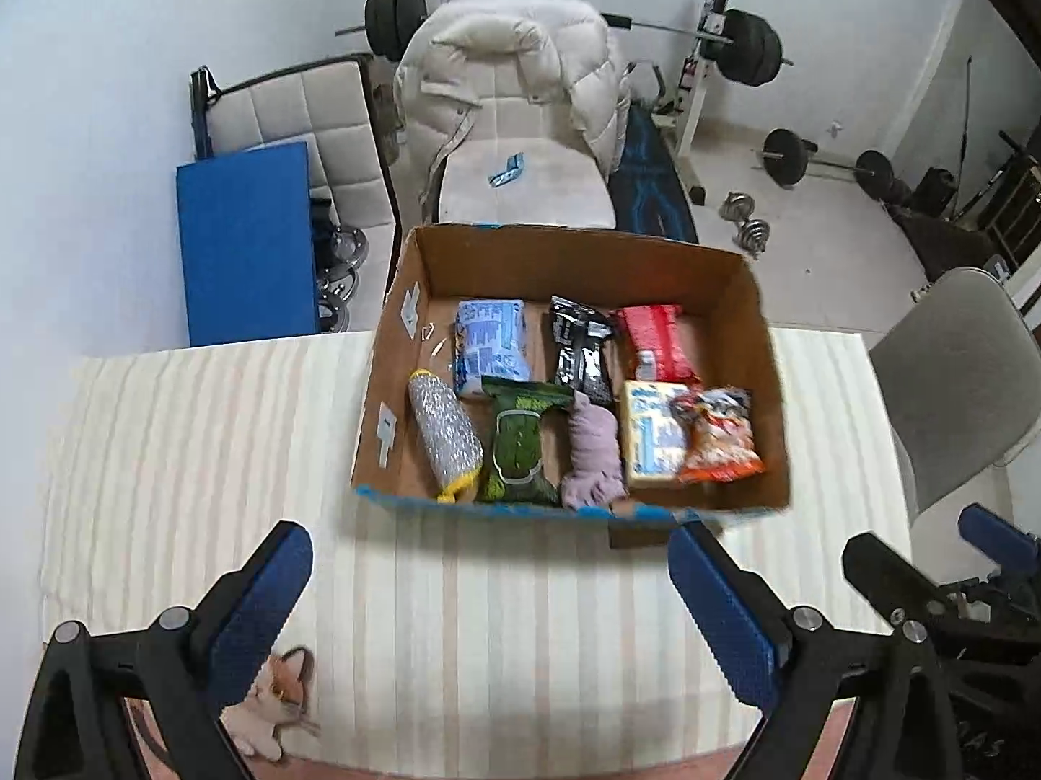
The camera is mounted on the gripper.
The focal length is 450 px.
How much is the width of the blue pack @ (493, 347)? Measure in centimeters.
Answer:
It measures about 6.6 centimeters.
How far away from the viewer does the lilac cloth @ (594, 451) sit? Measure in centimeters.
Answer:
Looks like 36.8 centimeters.
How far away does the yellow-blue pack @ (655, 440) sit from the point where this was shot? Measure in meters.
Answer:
About 0.358 meters from the camera.
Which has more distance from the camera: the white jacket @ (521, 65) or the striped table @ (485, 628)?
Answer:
It's the white jacket.
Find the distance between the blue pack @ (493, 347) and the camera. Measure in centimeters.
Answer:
The camera is 41.4 centimeters from the blue pack @ (493, 347).
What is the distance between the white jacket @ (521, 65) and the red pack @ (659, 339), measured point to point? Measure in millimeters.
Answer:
My estimate is 917 millimeters.
